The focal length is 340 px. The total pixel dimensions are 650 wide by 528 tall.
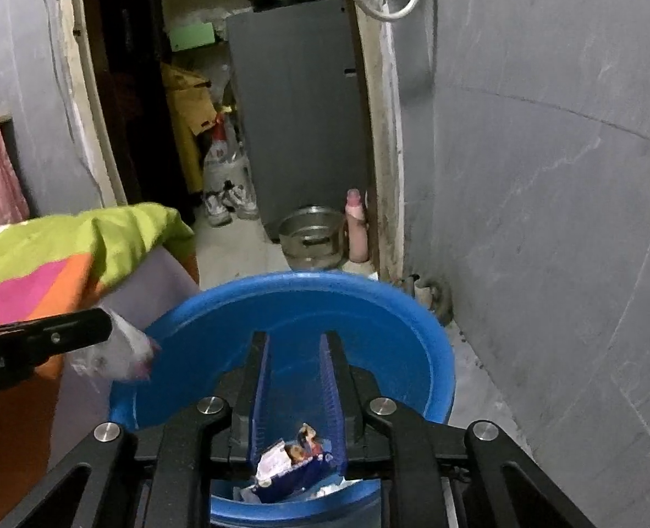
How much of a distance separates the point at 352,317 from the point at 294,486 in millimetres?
242

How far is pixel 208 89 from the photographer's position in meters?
1.49

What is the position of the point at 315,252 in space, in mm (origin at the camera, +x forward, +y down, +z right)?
(1023, -34, -27)

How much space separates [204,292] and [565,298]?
499 millimetres

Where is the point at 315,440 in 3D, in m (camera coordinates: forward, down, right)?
(0.426, 0.245, -0.008)

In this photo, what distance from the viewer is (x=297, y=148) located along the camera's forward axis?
1.08 m

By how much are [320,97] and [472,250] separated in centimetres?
68.9

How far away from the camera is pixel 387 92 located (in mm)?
696

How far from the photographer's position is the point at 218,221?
1.46 metres

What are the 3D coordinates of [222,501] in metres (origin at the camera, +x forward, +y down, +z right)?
(0.143, 0.129, -0.051)

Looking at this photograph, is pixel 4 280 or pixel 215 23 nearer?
pixel 4 280

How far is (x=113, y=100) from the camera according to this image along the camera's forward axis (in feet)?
2.28

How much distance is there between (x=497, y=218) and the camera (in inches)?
22.85

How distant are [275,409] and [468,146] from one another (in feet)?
1.96

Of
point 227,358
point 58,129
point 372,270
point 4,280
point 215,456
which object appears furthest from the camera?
point 372,270

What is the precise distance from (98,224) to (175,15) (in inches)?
73.20

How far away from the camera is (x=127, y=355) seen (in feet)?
0.55

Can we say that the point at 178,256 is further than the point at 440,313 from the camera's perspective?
No

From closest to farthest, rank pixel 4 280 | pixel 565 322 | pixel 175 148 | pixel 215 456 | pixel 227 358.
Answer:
pixel 215 456
pixel 4 280
pixel 227 358
pixel 565 322
pixel 175 148

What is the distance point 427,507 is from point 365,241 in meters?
1.02

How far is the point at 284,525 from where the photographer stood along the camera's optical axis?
0.442ft

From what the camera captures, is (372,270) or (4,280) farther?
(372,270)

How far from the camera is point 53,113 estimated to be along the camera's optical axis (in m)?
0.55
